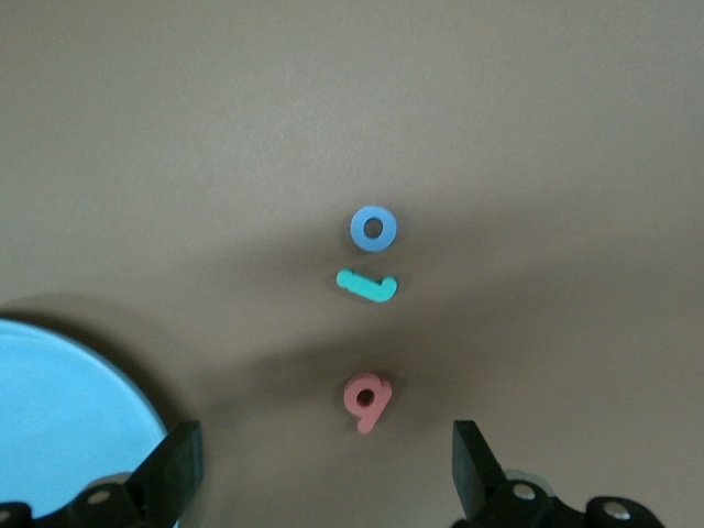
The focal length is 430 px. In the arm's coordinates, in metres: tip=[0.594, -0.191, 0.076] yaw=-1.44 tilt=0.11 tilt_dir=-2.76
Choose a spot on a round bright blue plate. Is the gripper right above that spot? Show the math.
Round bright blue plate: at (55, 396)
Where the gripper would land: (333, 347)
Error right in the image ≈ -0.159 m
Error up in the image ≈ -0.023 m
Image right, in the arm's axes = (cos(yaw), sin(yaw)) = (cos(-1.44), sin(-1.44)) = (0.130, -0.991)
Image up, in the arm's axes = (-sin(yaw), cos(yaw)) = (0.991, 0.130)
Move = error right × image right + error up × image up = -0.159 × (0.130, -0.991) + (-0.023) × (0.991, 0.130) = (-0.043, 0.155) m
New position = tip + move = (0.594, -0.191) + (-0.043, 0.155) = (0.551, -0.036) m
Distance to move = √((-0.043)² + 0.155²) = 0.161 m
Lined up (within 0.02 m)? 0.161 ≥ 0.02, so no
